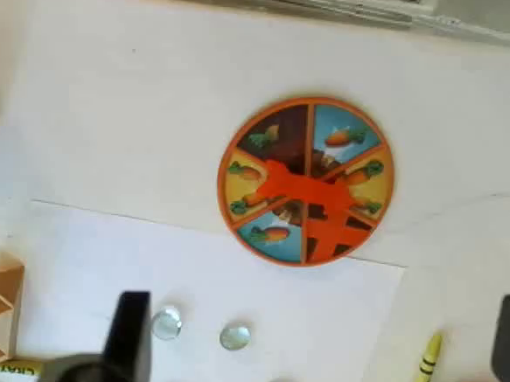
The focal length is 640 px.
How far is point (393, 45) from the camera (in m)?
0.319
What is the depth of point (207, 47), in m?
0.316
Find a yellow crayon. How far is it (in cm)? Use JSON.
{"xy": [429, 357], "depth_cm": 39.2}
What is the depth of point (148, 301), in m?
0.149
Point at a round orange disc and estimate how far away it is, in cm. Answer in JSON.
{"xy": [305, 171], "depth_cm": 34.3}
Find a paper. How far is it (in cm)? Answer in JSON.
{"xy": [313, 311], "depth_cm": 38.2}
